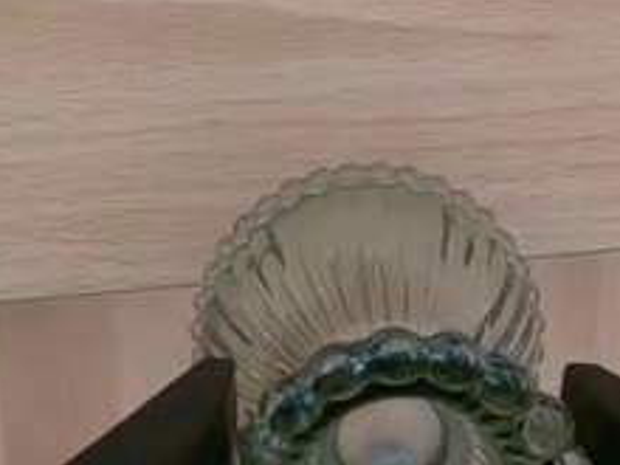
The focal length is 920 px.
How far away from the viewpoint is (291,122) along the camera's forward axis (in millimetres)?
202

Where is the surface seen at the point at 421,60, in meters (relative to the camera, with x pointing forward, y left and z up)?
(0.203, -0.025, 0.038)

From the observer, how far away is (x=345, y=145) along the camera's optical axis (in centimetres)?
20.3

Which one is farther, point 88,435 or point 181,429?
point 88,435

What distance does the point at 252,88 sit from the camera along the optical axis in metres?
0.202

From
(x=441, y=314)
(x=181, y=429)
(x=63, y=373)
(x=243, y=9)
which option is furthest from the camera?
(x=63, y=373)

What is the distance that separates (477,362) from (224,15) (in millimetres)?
127

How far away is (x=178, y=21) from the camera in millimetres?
200

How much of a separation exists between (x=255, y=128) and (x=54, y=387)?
0.626ft

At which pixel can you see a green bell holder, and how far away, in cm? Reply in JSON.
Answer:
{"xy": [384, 424], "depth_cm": 10.4}

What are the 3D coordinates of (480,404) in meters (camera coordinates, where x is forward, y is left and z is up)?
(0.096, -0.018, -0.018)

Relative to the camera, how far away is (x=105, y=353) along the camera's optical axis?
1.152 ft

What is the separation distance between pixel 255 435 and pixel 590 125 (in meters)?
0.138

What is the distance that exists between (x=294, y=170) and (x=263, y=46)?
28 millimetres

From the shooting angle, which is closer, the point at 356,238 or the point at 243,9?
the point at 356,238

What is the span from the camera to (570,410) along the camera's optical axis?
99 mm

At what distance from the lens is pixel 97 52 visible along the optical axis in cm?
20.0

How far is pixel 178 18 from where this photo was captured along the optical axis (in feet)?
0.656
